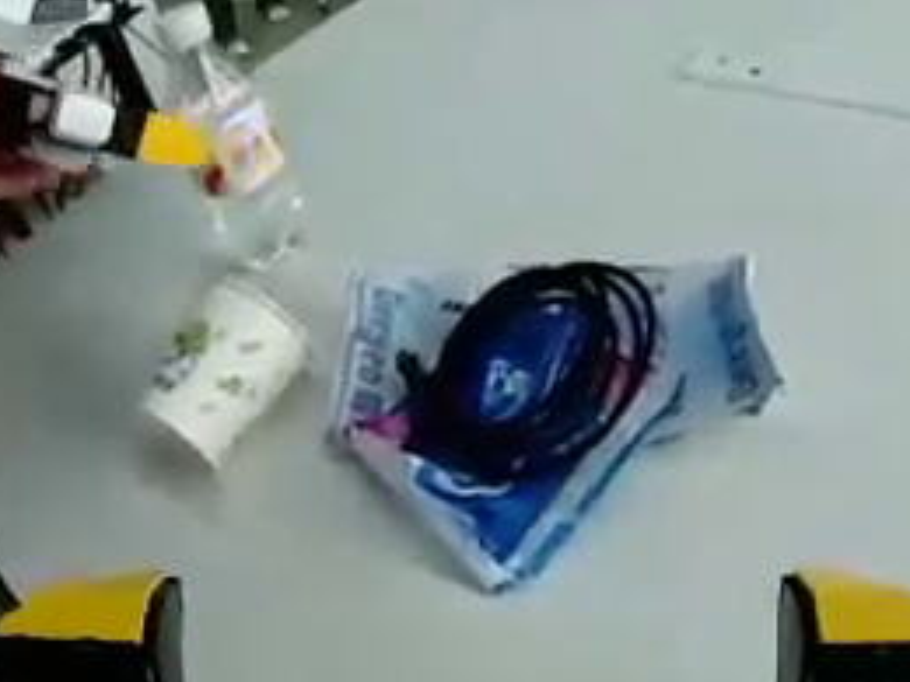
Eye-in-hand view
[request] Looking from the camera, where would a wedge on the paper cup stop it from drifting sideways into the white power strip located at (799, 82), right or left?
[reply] right
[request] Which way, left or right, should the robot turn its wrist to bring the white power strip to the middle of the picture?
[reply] right
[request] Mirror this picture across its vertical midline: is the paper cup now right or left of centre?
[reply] right
